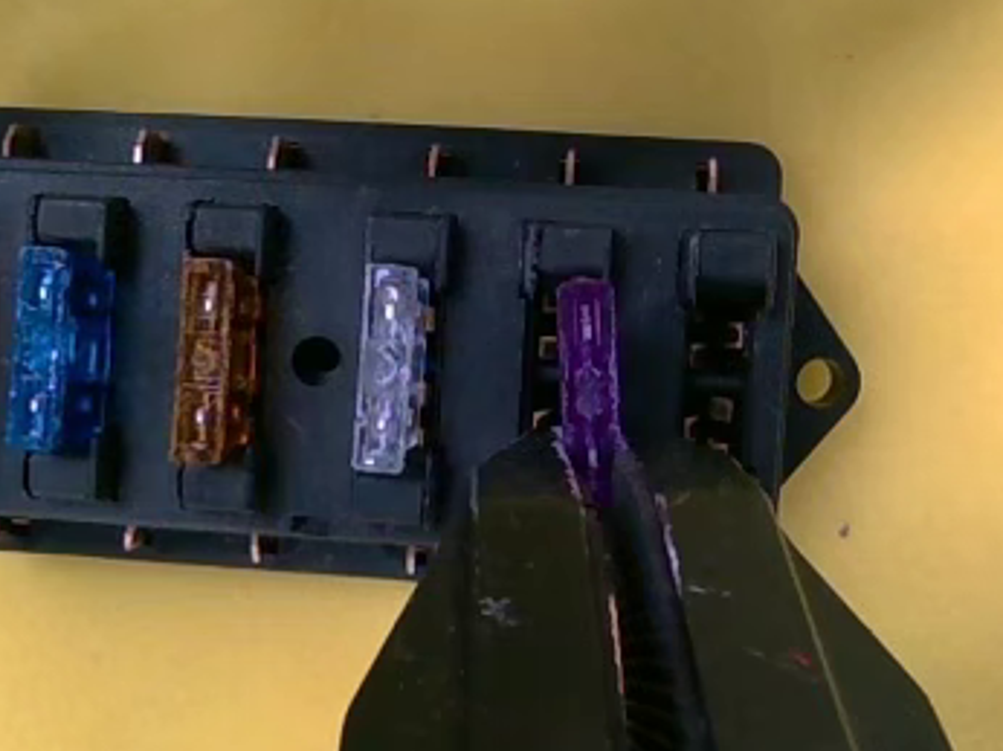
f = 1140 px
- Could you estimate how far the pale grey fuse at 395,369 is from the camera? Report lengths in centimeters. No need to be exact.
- 11 centimeters
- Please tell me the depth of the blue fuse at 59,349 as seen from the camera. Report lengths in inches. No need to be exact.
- 4 inches
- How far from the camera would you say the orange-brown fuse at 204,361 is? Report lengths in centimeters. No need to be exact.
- 11 centimeters
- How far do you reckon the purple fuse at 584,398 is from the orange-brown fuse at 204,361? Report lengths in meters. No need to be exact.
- 0.04 meters
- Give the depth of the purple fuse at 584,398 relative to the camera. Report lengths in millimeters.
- 106 millimeters
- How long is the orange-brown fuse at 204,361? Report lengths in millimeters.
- 21 millimeters
